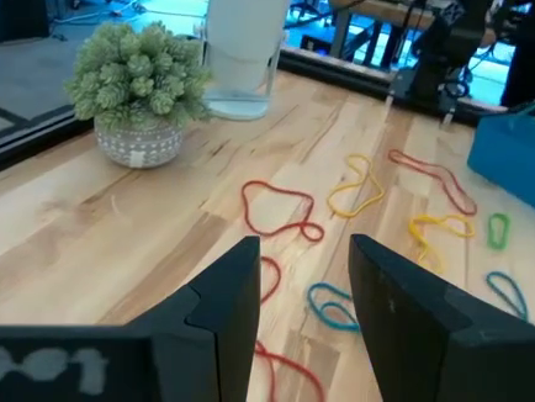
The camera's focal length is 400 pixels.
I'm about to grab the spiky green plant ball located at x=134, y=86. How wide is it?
9.0cm
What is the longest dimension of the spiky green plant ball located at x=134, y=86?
13.0cm
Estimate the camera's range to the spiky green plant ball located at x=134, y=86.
36.1cm
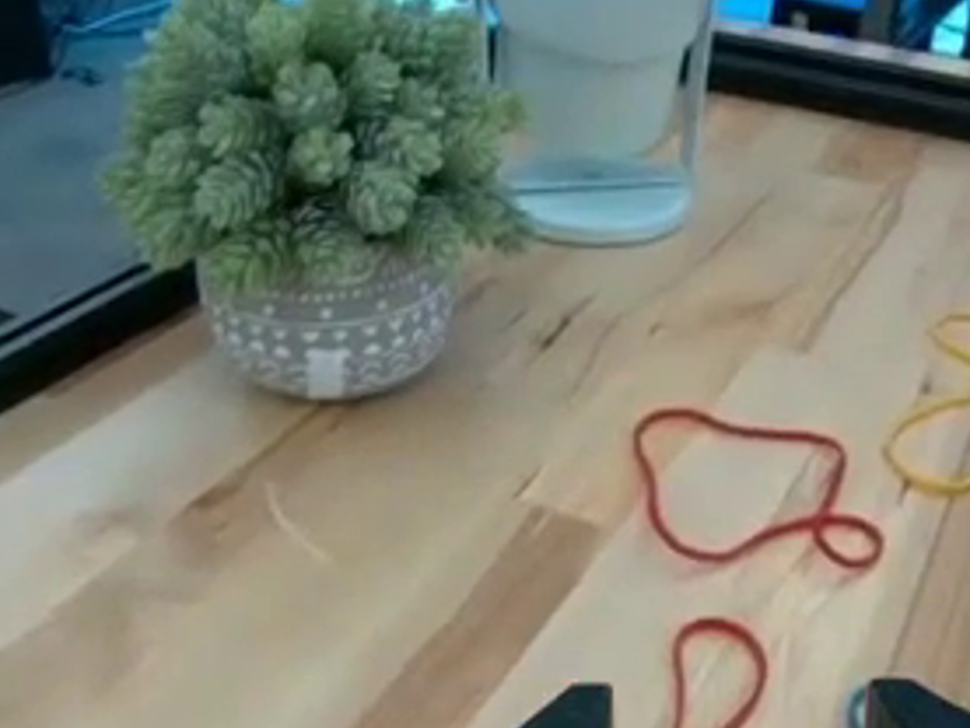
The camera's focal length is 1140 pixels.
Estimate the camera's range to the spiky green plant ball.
35.6cm
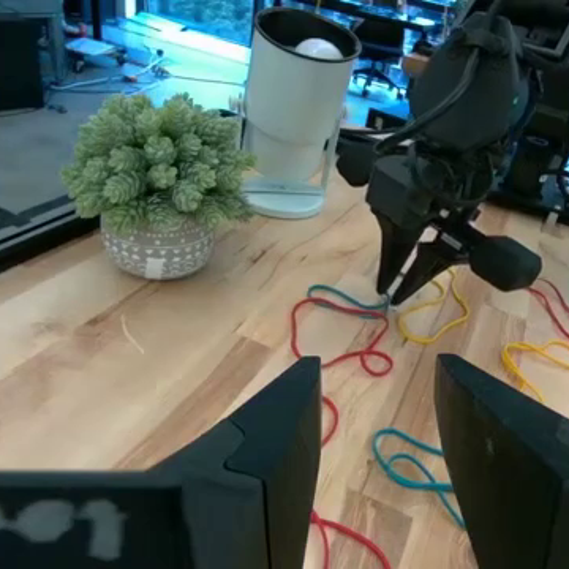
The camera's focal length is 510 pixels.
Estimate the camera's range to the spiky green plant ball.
36.3cm
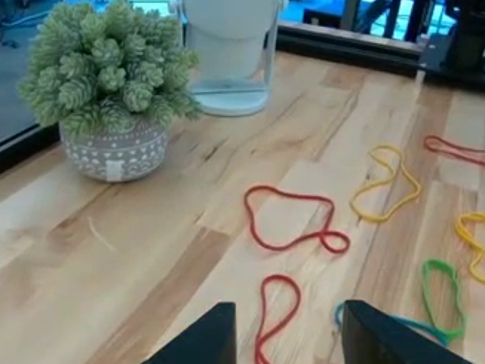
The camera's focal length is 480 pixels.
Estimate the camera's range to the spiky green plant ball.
35.3cm
